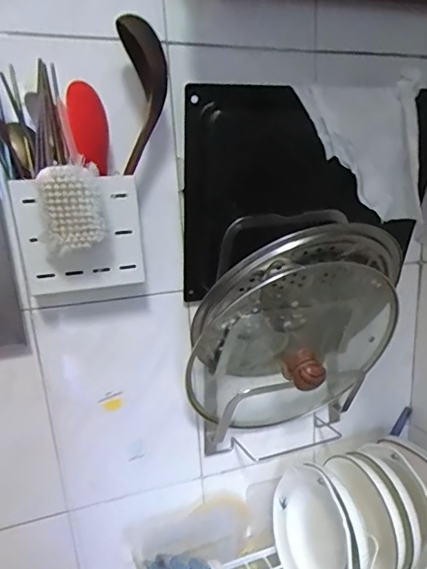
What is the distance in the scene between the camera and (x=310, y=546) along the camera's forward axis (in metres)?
0.643

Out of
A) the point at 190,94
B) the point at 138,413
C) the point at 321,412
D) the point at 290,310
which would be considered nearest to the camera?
the point at 190,94

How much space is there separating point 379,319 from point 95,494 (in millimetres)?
492

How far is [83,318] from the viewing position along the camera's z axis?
62.0cm

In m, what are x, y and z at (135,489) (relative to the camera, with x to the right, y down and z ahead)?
(-0.116, 0.307, 0.675)

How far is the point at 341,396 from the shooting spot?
0.728 m

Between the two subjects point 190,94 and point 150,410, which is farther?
point 150,410

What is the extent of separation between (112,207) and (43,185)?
0.086 m

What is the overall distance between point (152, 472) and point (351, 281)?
39.9cm

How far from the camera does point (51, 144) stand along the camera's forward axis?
20.80 inches

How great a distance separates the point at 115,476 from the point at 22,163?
17.06 inches

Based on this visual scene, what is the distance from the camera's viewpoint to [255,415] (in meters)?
0.704

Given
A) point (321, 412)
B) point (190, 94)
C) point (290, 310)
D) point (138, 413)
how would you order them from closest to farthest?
1. point (190, 94)
2. point (290, 310)
3. point (138, 413)
4. point (321, 412)

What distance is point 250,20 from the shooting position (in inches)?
24.16

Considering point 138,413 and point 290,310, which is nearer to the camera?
point 290,310

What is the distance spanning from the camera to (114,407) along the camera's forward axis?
0.642 metres

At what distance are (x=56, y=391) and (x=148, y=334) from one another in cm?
14.1

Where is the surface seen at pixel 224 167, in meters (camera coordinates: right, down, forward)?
(0.014, -0.133, 0.559)

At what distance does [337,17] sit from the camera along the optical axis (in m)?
0.644

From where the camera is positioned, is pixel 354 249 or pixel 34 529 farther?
pixel 34 529

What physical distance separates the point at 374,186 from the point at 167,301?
0.997 ft

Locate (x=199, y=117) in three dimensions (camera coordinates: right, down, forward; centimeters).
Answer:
(-1.4, -17.8, 53.1)

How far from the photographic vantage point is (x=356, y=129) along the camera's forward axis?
1.848 feet
